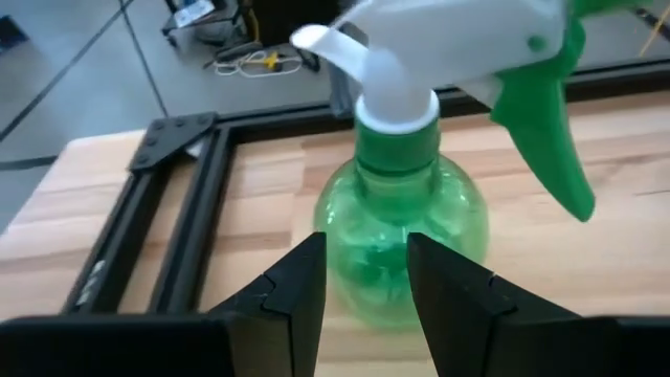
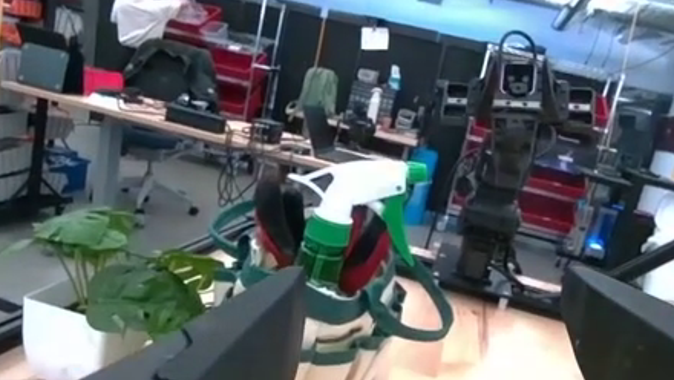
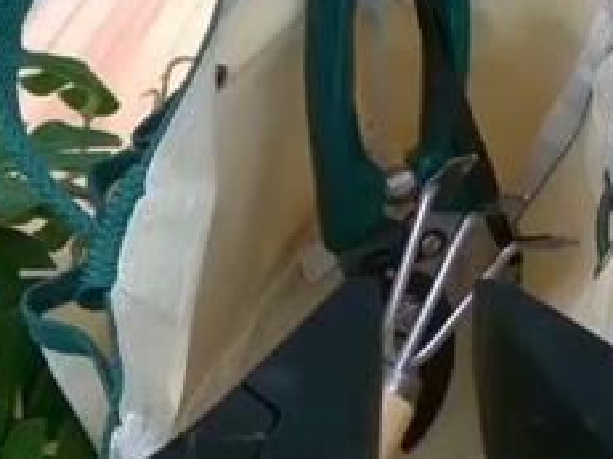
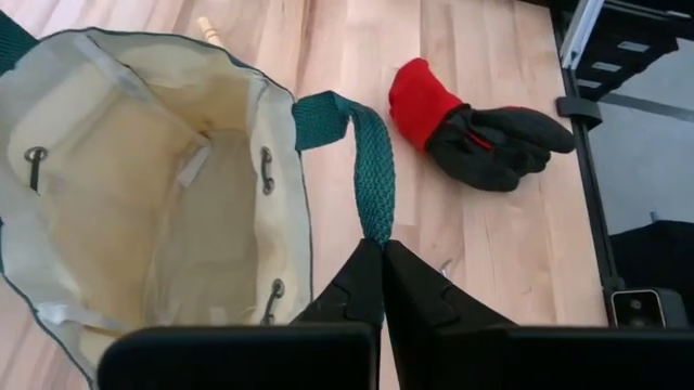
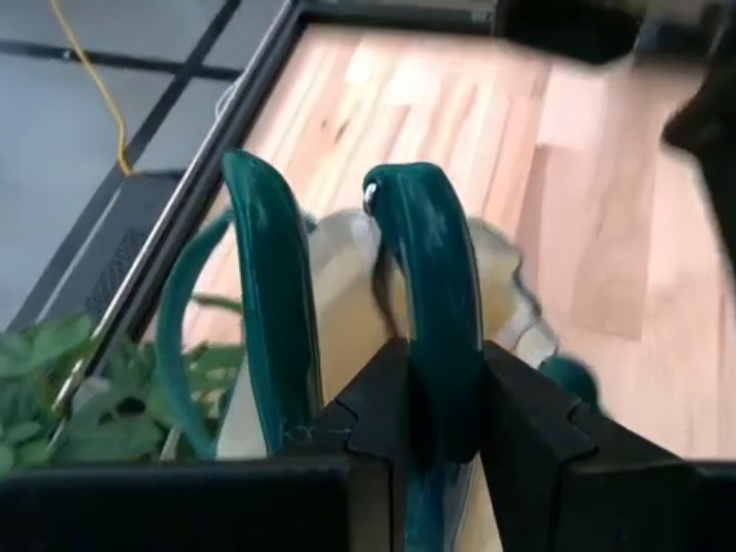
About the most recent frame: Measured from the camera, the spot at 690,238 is 338 mm away.
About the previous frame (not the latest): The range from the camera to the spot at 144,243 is 278 mm.
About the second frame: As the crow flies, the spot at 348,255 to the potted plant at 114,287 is 162 mm.
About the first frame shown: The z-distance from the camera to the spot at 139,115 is 1877 mm.
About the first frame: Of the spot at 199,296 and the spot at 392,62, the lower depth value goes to the spot at 392,62.
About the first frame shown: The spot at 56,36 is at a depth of 2745 mm.
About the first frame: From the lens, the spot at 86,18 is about 2898 mm away.
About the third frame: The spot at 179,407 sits 151 mm from the camera.
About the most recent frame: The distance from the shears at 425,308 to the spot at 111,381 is 222 mm.
